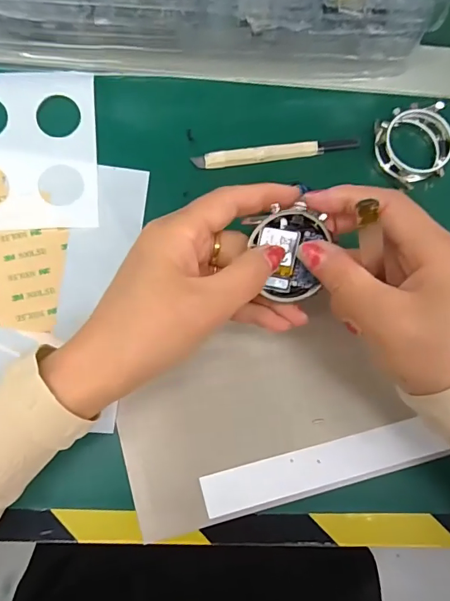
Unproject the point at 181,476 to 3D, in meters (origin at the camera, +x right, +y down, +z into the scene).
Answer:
(-0.026, 0.105, 0.261)

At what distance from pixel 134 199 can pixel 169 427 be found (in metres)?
0.147

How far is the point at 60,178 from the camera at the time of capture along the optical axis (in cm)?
28.9

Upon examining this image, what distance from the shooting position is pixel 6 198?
28.3 cm

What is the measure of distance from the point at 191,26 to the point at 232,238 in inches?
6.84

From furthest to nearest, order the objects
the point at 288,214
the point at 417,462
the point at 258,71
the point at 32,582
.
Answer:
the point at 32,582 → the point at 258,71 → the point at 417,462 → the point at 288,214

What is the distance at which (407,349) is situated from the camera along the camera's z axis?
207mm

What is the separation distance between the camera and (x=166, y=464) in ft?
0.855

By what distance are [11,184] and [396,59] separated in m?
0.273

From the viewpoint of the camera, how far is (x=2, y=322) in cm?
26.5

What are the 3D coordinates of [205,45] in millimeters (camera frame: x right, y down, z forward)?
(-15, -175, 324)

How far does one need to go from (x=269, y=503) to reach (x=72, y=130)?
0.871 ft

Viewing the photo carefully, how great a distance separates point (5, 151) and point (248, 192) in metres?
0.173

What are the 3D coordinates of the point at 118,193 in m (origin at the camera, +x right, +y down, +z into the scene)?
(-0.069, -0.068, 0.293)

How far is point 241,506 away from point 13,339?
16.8 cm

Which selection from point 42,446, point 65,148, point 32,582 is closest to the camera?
point 42,446

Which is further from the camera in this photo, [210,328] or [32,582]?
[32,582]

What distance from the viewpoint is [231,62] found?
33.6 cm

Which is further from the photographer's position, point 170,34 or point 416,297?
point 170,34

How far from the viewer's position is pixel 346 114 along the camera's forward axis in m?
0.356

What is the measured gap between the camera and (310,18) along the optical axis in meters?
0.316

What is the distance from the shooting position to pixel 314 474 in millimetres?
265

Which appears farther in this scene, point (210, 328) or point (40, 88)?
point (40, 88)
